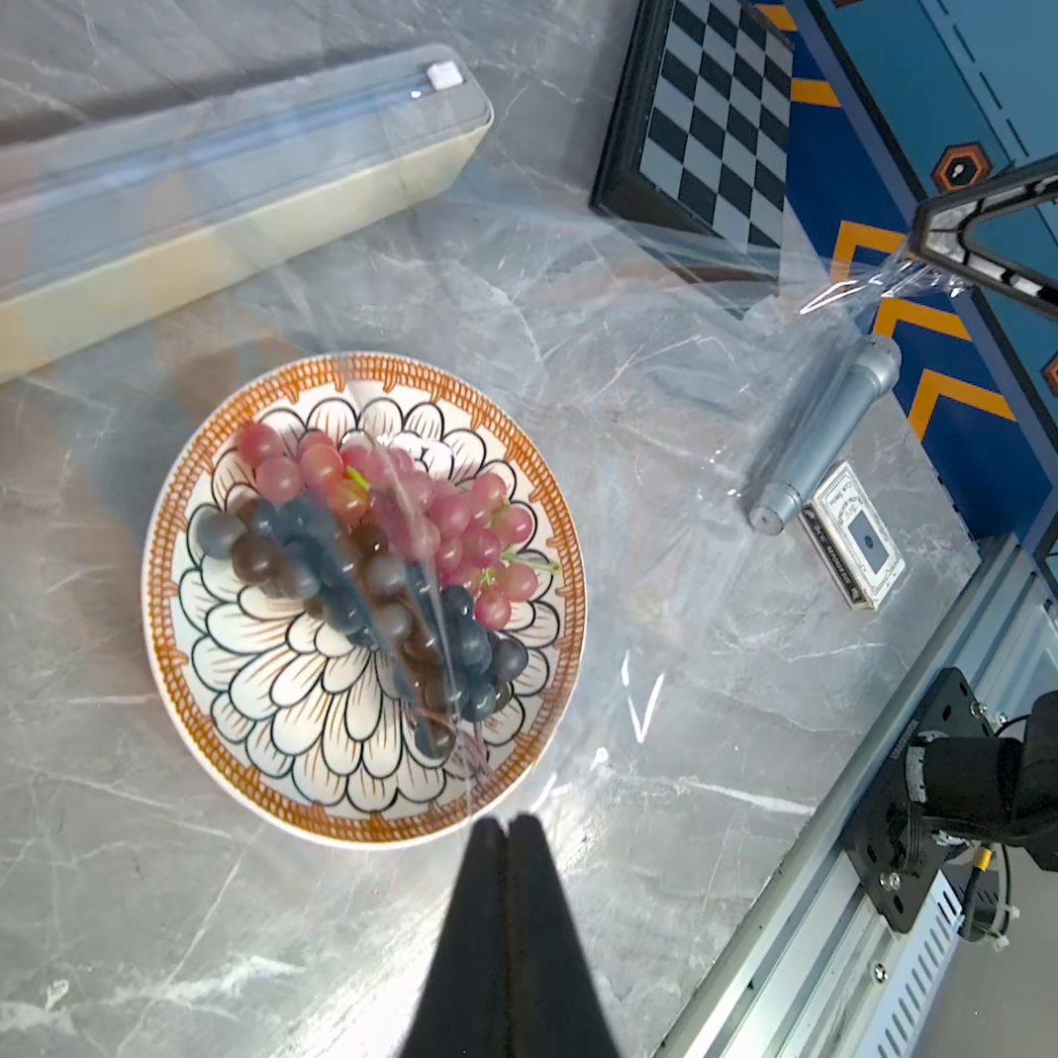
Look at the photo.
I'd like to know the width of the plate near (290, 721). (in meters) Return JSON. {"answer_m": 0.197}
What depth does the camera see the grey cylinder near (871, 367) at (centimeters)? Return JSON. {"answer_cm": 54.2}
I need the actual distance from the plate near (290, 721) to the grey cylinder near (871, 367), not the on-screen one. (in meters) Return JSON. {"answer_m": 0.501}
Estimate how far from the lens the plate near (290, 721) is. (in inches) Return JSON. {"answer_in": 11.0}
